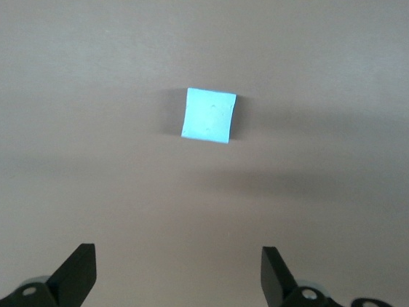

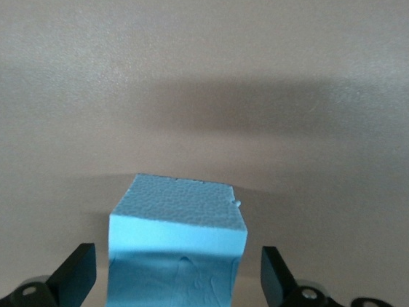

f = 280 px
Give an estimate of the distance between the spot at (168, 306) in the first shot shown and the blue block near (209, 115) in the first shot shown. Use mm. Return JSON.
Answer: {"answer_mm": 345}
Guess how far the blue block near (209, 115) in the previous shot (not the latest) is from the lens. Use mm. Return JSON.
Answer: {"answer_mm": 353}
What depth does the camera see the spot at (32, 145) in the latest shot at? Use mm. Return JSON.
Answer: {"answer_mm": 167}
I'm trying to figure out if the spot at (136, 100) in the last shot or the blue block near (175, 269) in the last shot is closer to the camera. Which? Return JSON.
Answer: {"answer": "blue block near (175, 269) in the last shot"}
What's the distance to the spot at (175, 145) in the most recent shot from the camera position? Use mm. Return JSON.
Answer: {"answer_mm": 170}
